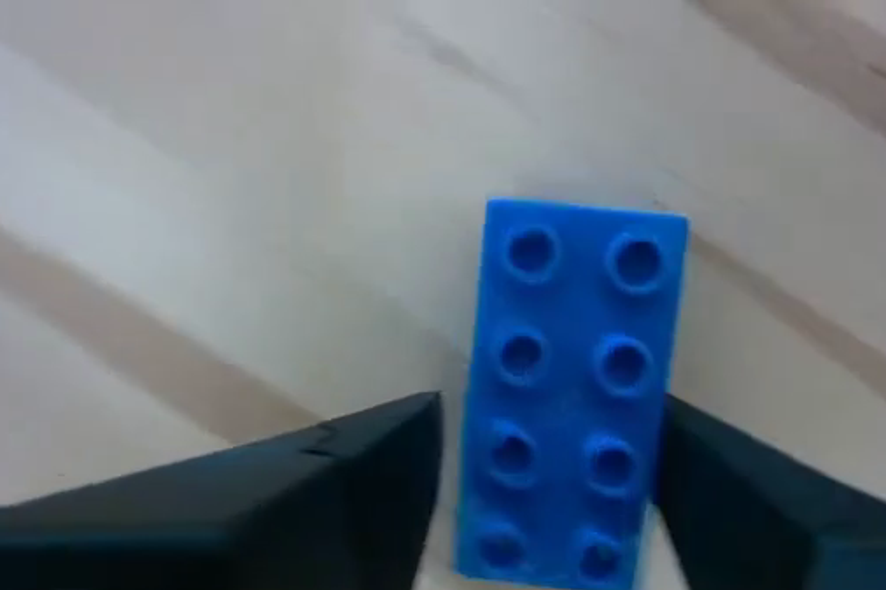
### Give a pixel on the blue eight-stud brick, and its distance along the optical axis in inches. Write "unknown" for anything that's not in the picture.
(576,386), 3 inches

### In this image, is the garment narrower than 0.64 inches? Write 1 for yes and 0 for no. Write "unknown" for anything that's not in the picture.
unknown

